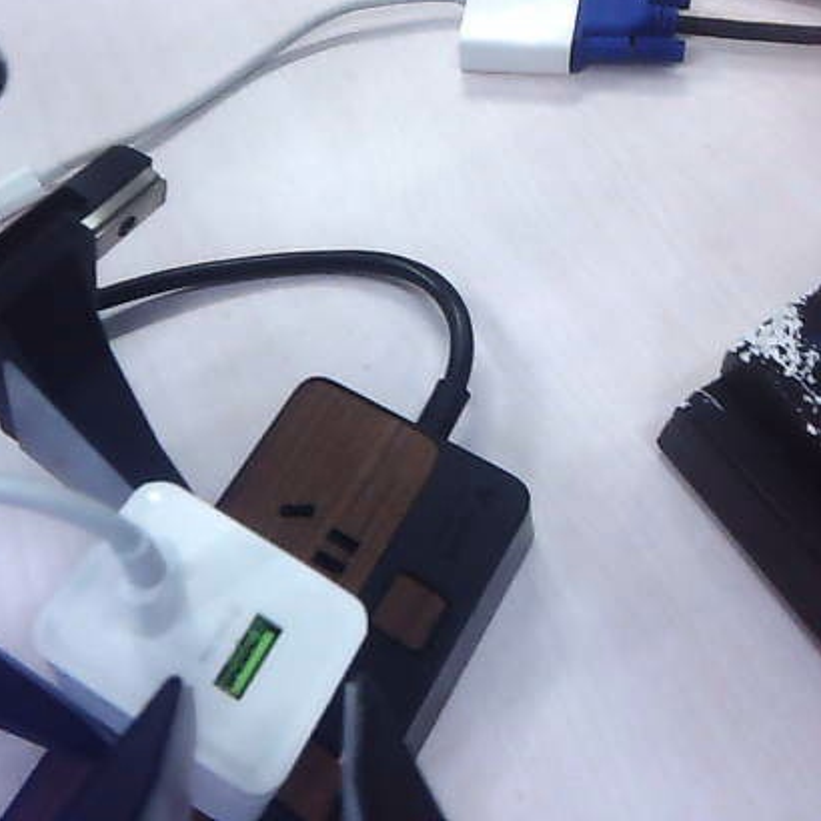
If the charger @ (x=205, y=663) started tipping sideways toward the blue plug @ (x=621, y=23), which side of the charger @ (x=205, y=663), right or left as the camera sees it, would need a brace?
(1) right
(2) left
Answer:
(1) right
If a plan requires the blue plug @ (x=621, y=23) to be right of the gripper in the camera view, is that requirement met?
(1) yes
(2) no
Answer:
(1) yes
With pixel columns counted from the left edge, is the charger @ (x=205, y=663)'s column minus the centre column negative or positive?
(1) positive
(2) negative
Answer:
(2) negative
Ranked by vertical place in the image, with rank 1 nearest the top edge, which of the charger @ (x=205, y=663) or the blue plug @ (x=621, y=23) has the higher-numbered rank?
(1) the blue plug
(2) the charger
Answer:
(2) the charger
